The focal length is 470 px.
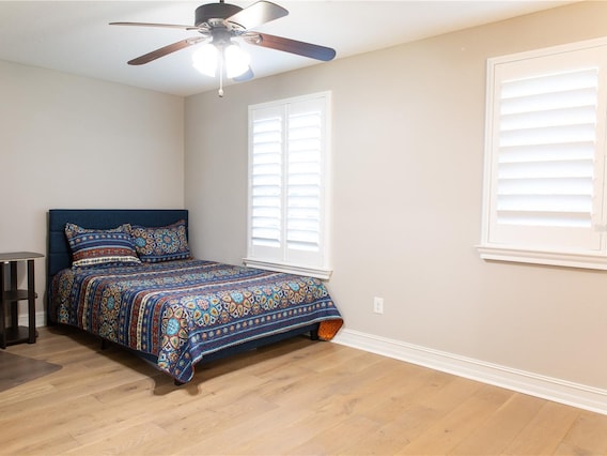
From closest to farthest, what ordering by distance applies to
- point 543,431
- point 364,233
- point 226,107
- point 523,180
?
point 543,431 → point 523,180 → point 364,233 → point 226,107

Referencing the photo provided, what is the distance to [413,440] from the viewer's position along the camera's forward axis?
2.33 metres

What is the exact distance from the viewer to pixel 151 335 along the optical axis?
2.98m

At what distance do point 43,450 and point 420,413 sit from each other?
6.23 ft

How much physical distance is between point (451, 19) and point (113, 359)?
3248 mm

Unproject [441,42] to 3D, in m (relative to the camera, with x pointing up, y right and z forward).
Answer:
(1.27, 0.95, 3.28)

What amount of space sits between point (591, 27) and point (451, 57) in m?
0.82

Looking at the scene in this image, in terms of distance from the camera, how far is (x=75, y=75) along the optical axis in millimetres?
4346

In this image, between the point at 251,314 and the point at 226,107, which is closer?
the point at 251,314

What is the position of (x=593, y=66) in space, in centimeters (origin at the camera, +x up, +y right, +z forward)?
(89, 160, 267)

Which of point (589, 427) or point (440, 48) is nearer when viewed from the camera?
point (589, 427)

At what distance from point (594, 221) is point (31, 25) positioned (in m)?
3.70

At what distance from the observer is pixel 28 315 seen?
382 cm

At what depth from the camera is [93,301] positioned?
11.7 feet

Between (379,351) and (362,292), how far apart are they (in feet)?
1.52

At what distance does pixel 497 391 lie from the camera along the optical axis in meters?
2.97

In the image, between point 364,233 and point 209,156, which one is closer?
point 364,233

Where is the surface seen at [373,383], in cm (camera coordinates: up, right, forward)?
(-100, 45, 305)

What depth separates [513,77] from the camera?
294cm

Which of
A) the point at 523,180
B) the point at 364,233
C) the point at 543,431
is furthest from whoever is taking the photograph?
the point at 364,233

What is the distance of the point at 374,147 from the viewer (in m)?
3.66

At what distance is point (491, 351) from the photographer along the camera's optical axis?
3.11 meters

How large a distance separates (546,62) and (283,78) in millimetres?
2169
